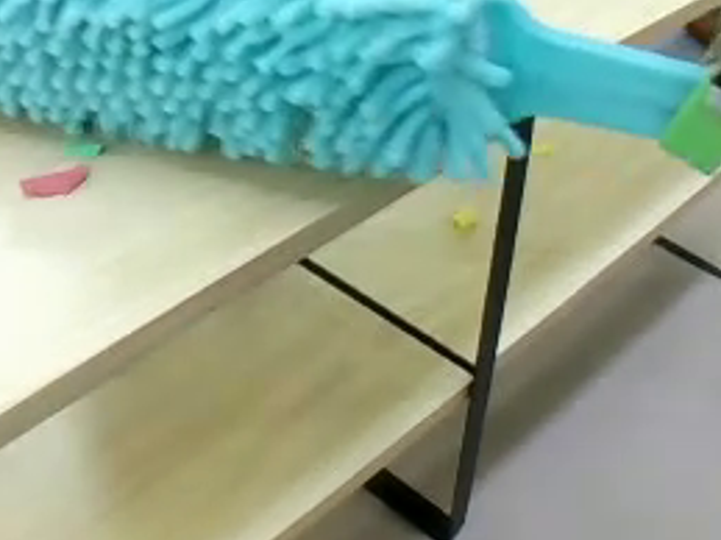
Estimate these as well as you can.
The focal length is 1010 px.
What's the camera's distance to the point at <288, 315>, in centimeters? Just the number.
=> 60.6
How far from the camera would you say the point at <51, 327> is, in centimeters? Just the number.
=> 33.1
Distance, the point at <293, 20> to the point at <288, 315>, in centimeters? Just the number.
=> 28.6
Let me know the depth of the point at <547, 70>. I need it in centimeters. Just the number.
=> 33.7
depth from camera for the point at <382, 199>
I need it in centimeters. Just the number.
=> 41.0
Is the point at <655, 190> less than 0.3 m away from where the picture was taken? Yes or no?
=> No.
